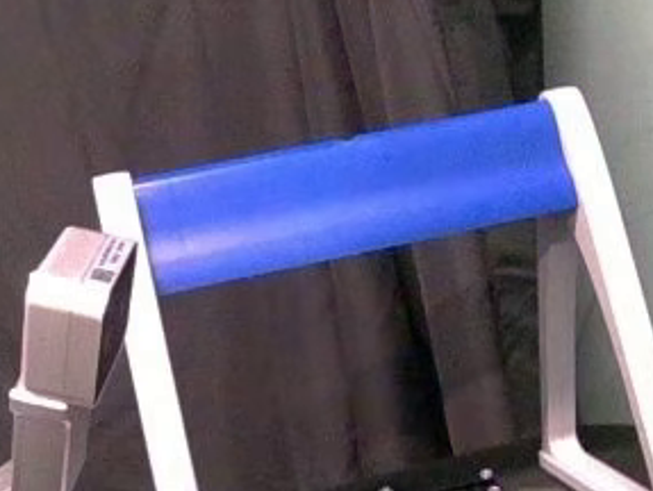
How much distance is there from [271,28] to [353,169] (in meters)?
0.608

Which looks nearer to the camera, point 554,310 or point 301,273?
point 554,310

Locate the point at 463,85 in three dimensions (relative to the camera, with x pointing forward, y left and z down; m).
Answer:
(0.867, -0.129, -0.153)

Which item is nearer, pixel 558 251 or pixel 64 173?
pixel 558 251

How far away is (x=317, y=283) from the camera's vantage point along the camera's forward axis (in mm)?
1067

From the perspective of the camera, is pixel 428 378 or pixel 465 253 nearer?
pixel 465 253

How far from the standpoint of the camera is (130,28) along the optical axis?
114.2 centimetres

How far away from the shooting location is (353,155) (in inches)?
20.74

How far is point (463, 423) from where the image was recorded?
34.99 inches

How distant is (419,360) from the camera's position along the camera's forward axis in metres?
1.010

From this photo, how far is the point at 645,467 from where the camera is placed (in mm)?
656

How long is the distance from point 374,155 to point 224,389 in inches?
25.54

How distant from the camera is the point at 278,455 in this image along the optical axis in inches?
44.00

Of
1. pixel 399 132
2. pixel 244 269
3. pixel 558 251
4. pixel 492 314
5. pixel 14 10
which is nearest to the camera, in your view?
pixel 244 269

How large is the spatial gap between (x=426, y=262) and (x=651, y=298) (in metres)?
0.477

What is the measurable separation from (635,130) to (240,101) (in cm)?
50.7

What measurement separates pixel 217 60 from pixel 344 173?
654 mm

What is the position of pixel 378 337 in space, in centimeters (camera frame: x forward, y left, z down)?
(101.0, -5.7, 10.3)

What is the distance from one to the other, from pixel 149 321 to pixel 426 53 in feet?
1.542

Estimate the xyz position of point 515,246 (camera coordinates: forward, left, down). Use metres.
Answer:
(0.877, -0.180, 0.001)

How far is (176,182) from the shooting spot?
0.504 m

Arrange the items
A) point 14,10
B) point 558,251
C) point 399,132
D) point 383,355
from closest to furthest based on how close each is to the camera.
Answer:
point 399,132, point 558,251, point 383,355, point 14,10

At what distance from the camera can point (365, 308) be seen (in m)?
1.009
